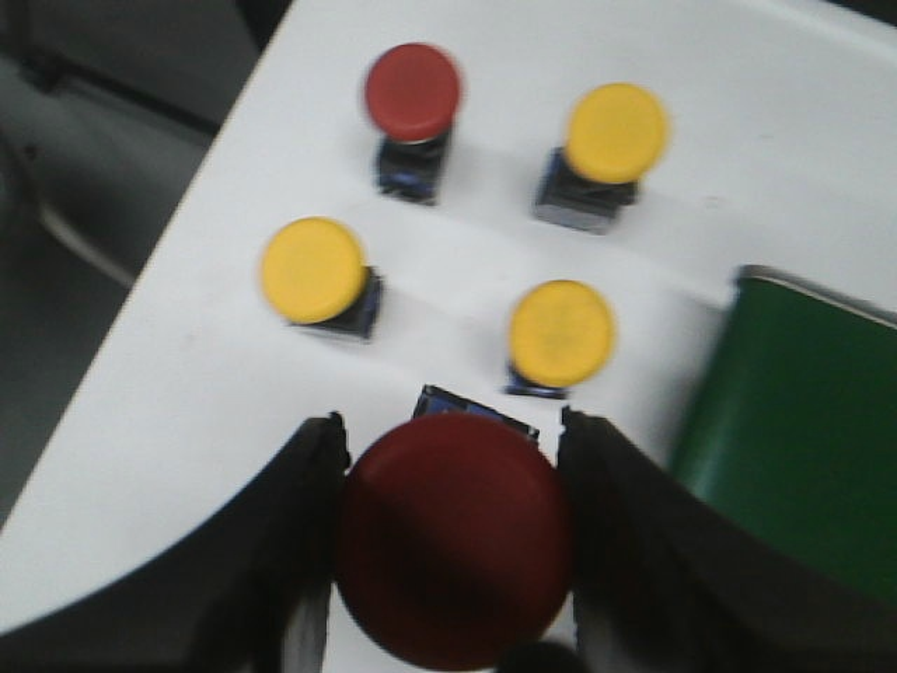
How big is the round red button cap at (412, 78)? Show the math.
Physical span ~ 3.7 cm
Endpoints: (412, 44), (412, 140)
Apparent span = 140 - 44 = 96 px
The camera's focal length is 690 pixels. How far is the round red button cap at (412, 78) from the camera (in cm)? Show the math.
Distance = focal length * physical span / apparent span = 690 * 3.7 / 96 = 26.6 cm
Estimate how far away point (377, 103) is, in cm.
25.4
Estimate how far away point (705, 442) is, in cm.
23.8
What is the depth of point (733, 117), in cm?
33.2
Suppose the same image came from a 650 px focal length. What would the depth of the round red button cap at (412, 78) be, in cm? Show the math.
Distance = focal length * physical span / apparent span = 650 * 3.7 / 96 = 25.1 cm
